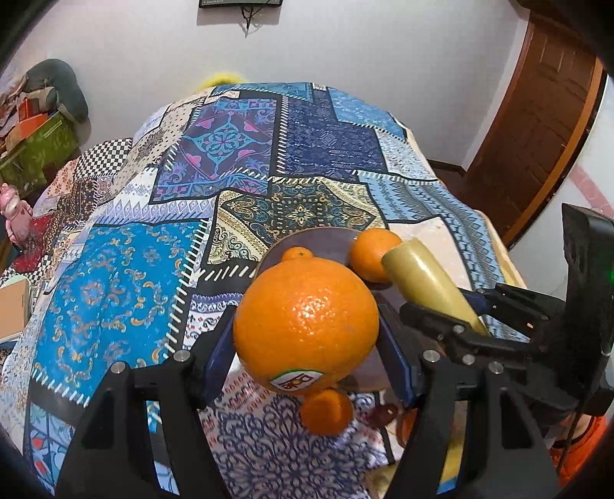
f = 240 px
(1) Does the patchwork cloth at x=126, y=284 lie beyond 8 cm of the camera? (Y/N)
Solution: Y
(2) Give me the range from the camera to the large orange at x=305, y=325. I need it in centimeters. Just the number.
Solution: 8.3
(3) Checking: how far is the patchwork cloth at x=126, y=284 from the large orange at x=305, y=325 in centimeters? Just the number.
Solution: 22.6
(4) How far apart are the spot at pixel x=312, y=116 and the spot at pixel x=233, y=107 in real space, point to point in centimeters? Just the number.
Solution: 17.0
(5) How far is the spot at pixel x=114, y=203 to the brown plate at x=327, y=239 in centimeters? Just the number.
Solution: 33.5
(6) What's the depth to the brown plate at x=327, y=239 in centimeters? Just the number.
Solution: 27.8
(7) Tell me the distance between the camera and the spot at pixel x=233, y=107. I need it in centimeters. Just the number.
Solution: 41.6
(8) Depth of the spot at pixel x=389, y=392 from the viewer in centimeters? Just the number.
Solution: 17.2
